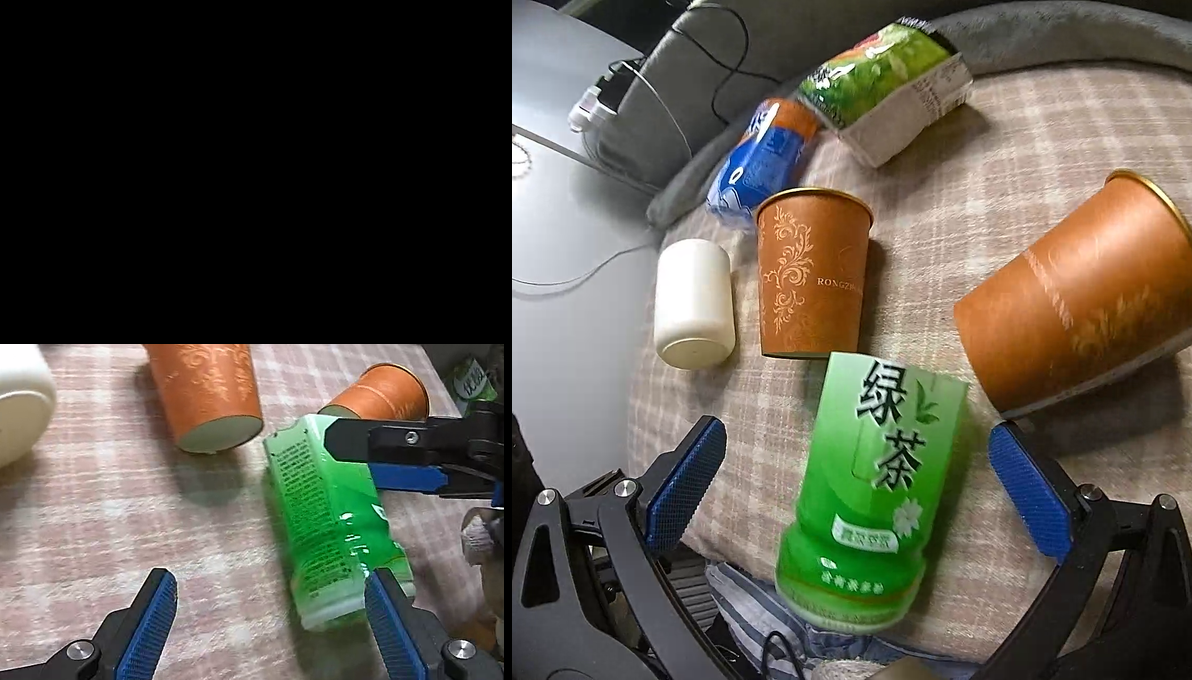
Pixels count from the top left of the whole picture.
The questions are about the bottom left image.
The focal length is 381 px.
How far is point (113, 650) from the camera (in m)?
0.075
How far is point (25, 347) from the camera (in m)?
0.136
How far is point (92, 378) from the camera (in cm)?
21.6
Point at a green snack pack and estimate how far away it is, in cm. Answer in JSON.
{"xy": [337, 519], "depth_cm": 18.9}
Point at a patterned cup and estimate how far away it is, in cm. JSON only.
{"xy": [204, 374], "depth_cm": 19.4}
